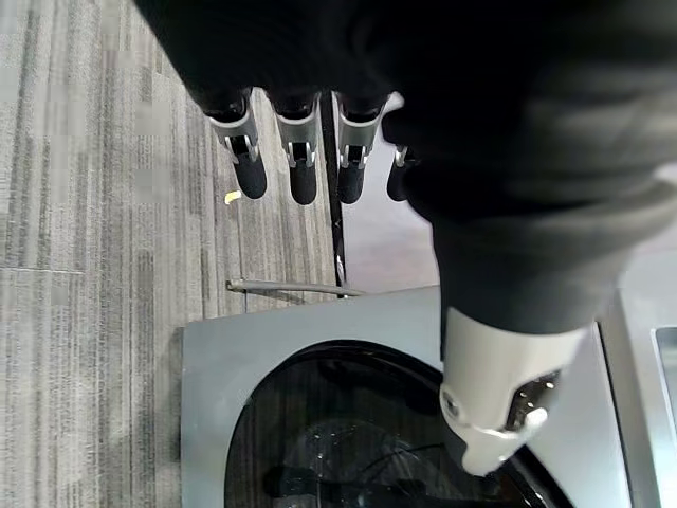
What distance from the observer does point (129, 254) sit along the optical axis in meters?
0.61

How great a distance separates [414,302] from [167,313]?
497mm

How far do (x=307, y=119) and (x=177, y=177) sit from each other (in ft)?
2.21

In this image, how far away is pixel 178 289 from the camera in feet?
2.17

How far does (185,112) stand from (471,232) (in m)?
0.86

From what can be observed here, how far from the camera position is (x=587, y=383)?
0.900ft

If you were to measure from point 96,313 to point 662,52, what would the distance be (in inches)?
27.09

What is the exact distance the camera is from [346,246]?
106.3 centimetres

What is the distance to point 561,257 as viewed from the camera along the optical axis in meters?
0.07

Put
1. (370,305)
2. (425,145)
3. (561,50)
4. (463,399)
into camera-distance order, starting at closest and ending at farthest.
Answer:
(561,50) → (425,145) → (463,399) → (370,305)

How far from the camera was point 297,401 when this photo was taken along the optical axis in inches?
16.90

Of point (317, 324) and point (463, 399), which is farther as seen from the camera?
point (317, 324)

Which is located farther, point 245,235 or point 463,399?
point 245,235

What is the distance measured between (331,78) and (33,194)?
0.66m

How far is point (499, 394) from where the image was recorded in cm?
9.8

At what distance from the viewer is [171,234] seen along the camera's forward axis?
0.67 metres

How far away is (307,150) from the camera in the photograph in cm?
16.2

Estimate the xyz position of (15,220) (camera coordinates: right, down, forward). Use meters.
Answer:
(-0.493, -0.078, 0.492)

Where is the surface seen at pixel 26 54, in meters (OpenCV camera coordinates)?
(-0.528, -0.363, 0.538)

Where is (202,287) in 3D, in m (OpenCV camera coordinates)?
(-0.303, 0.030, 0.703)

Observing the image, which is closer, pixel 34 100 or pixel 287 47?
pixel 287 47

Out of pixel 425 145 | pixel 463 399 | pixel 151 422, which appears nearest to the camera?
pixel 425 145
